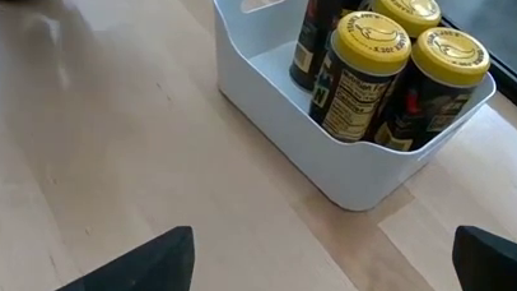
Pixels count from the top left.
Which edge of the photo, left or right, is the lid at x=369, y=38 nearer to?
Right.

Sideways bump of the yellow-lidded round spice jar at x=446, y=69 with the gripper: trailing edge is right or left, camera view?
Left.

